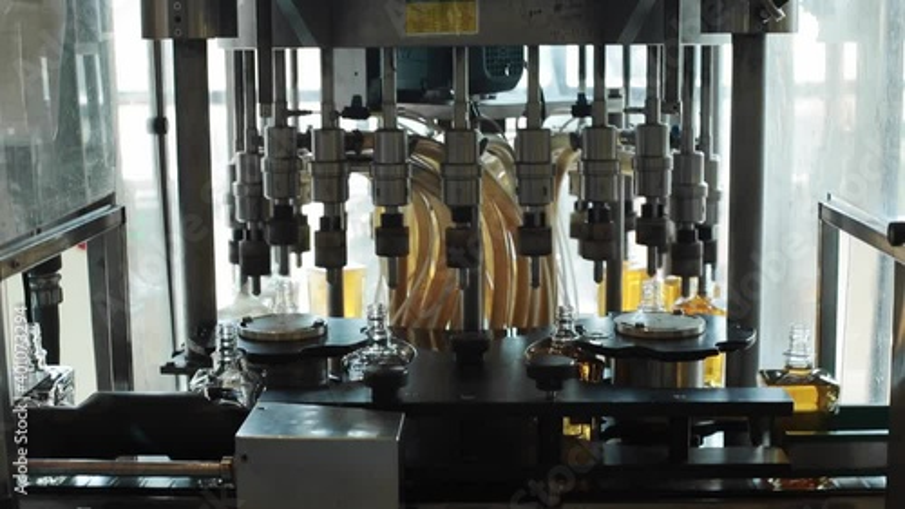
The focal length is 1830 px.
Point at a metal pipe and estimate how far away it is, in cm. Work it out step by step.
Position in the image: (748, 201)
Edges: (744, 386), (748, 35)
Apparent span = √((748 - 744)² + (386 - 35)²) = 351 px
Real span ≈ 55.9 cm
Distance from the camera = focal length × real span / apparent span = 1830 × 55.9 / 351 = 291.4 cm
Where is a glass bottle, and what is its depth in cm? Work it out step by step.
Position in the image: (804, 399)
Edges: (800, 325), (806, 489)
Apparent span = √((806 - 800)² + (489 - 325)²) = 164 px
Real span ≈ 25.3 cm
Distance from the camera = focal length × real span / apparent span = 1830 × 25.3 / 164 = 282.3 cm
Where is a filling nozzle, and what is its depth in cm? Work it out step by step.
Position in the image: (466, 196)
Edges: (458, 48), (473, 330)
Apparent span = √((473 - 458)² + (330 - 48)²) = 282 px
Real span ≈ 42.2 cm
Distance from the camera = focal length × real span / apparent span = 1830 × 42.2 / 282 = 273.9 cm
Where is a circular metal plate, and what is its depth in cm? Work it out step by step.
Position in the image: (283, 328)
Edges: (239, 330), (326, 326)
Apparent span = √((326 - 239)² + (330 - 326)²) = 87 px
Real span ≈ 13.3 cm
Distance from the camera = focal length × real span / apparent span = 1830 × 13.3 / 87 = 279.8 cm
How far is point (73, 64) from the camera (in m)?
3.02
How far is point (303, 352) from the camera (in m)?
2.71
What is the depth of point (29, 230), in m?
2.76
